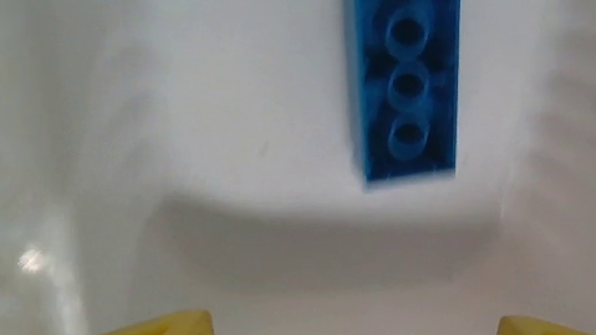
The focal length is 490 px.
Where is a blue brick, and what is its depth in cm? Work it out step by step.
Pixel: (403, 18)
Opposite edges: (351, 79), (457, 79)
Size in pixels = 457 - 351 = 106 px
Actual size: about 3.3 cm
Depth = focal length * actual size / size in pixels = 490 * 3.3 / 106 = 15.3 cm
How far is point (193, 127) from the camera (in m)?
0.164
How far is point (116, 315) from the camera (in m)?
0.187
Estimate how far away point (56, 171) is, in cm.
16.2
